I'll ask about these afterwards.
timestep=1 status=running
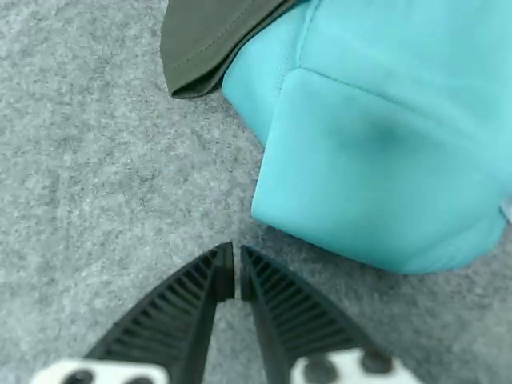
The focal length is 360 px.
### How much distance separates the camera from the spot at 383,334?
14.4 cm

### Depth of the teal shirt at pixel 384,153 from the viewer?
11.9 cm

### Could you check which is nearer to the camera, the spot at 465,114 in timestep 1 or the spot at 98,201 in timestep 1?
the spot at 465,114 in timestep 1

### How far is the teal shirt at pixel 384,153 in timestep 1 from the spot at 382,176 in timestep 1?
0.8 cm

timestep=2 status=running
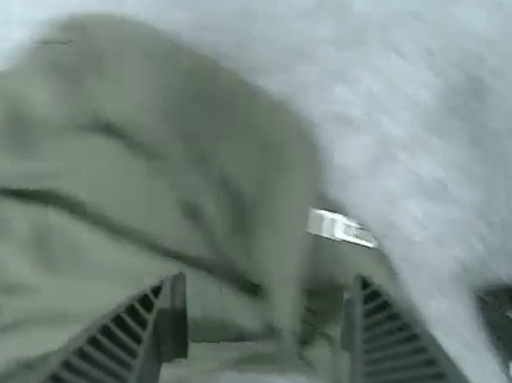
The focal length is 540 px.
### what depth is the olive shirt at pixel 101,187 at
30.8 cm

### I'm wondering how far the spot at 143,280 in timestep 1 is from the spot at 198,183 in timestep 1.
4.8 cm

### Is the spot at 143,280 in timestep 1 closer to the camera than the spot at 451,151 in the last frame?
yes

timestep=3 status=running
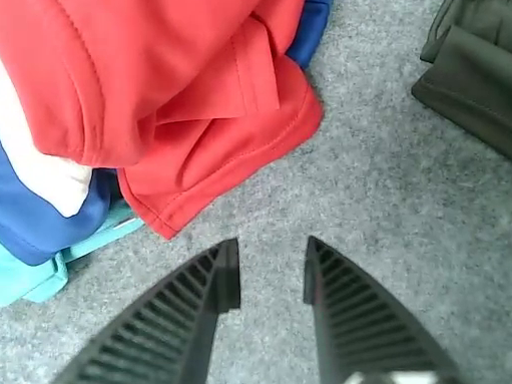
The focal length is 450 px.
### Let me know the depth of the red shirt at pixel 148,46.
16.0 cm

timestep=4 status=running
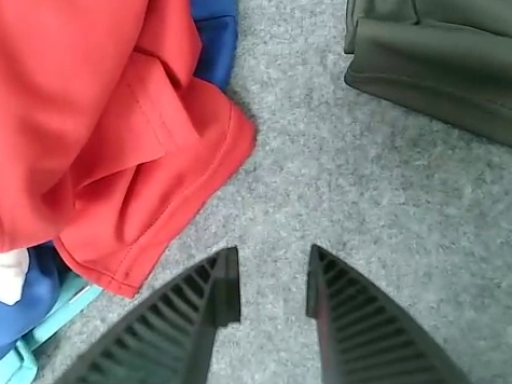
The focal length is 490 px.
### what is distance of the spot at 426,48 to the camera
22.8 cm

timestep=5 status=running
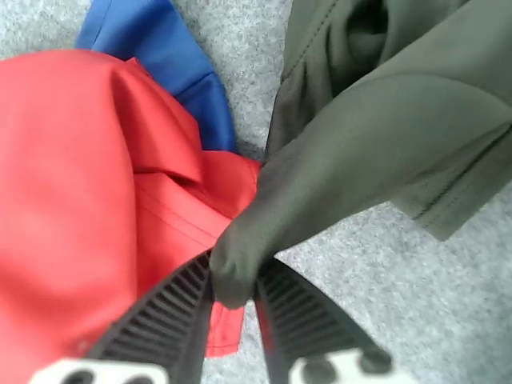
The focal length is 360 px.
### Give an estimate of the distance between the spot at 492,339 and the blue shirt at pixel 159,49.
24.3 cm

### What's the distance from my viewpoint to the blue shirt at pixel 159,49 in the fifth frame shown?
20.2 cm

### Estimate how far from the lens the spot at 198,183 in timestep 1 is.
16.4 cm

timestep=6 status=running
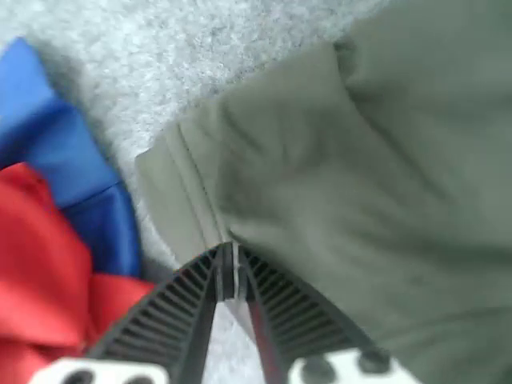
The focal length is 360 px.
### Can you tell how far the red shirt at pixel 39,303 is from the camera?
12.0 cm

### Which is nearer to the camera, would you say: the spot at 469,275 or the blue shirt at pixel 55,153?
the spot at 469,275

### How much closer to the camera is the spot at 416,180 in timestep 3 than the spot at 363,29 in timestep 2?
6.1 cm

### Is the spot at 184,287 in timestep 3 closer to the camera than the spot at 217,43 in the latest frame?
yes

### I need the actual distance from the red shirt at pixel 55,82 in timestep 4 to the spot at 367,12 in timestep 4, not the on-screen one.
17.5 cm

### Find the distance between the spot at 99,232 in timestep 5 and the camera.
11.9 cm

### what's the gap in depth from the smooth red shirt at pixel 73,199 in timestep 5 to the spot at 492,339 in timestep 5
8.3 cm

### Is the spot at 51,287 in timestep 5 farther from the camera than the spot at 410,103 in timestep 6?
no

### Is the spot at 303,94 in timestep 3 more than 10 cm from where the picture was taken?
yes

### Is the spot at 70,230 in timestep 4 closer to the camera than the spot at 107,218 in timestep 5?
no

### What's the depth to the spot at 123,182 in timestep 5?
12.3 cm

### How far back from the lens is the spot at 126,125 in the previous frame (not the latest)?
13.1 cm

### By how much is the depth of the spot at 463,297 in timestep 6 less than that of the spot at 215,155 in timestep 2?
16.2 cm

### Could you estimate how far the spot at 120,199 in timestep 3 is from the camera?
26.6 cm

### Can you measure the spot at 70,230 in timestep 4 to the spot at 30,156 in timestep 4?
7.9 cm

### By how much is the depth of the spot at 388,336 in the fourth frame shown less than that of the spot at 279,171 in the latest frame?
6.3 cm

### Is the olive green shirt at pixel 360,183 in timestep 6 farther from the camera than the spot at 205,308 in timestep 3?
yes

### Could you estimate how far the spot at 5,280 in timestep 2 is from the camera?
29.8 cm

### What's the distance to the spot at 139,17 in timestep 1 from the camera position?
19.0 cm

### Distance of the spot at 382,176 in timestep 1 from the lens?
12.0 cm

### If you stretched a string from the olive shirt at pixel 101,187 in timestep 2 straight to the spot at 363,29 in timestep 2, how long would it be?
18.0 cm

